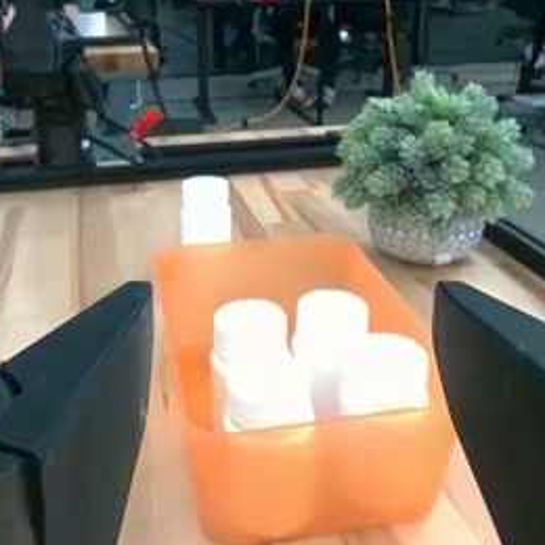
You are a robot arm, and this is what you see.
Tell me the width of the white cap near column 250, row 319 in the real world.
3.5 cm
